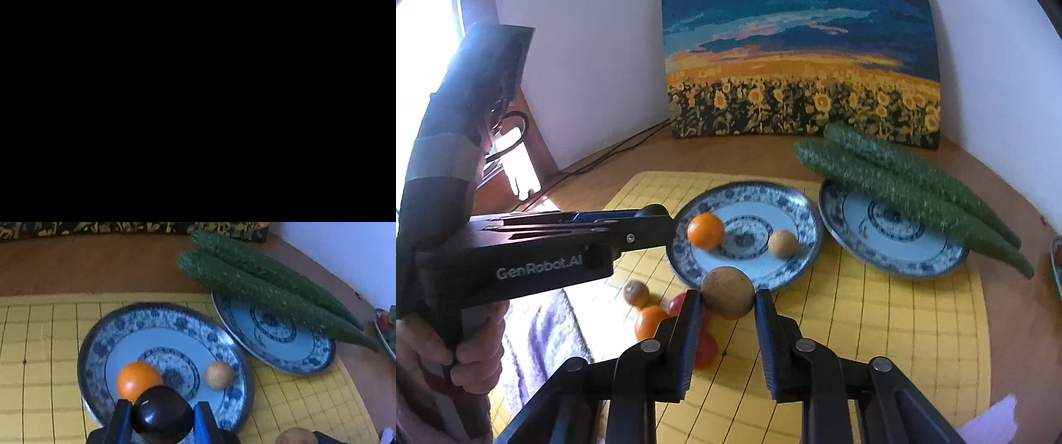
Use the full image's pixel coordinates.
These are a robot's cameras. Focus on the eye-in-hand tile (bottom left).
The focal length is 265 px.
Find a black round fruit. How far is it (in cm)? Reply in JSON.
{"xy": [160, 420], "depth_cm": 11.0}
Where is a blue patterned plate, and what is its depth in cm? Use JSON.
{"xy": [106, 347], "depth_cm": 22.2}
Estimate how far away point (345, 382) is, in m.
0.275
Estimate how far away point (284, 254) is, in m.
0.464
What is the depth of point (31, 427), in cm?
17.0
